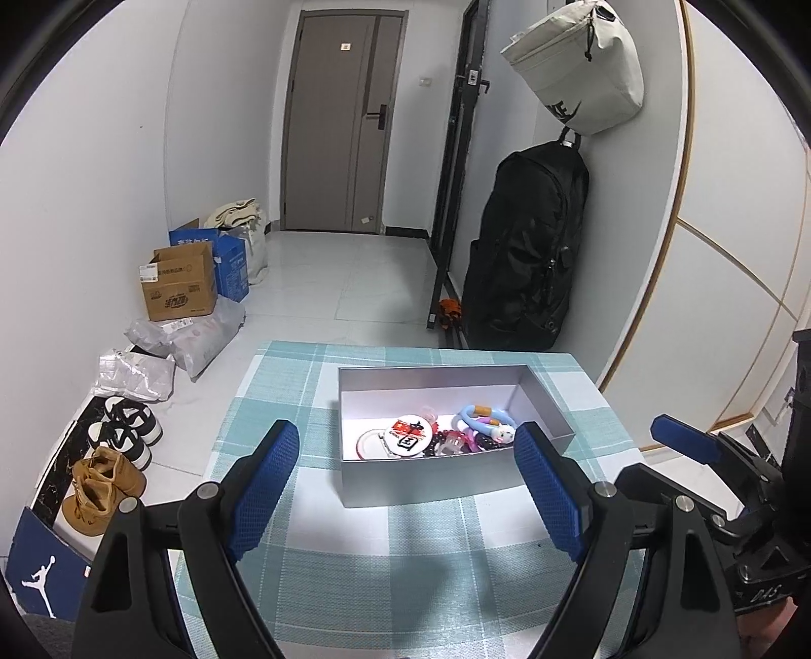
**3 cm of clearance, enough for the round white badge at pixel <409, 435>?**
no

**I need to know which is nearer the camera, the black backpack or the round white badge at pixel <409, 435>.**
round white badge

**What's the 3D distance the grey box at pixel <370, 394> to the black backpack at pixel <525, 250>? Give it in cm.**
37.5

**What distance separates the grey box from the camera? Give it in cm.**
26.8

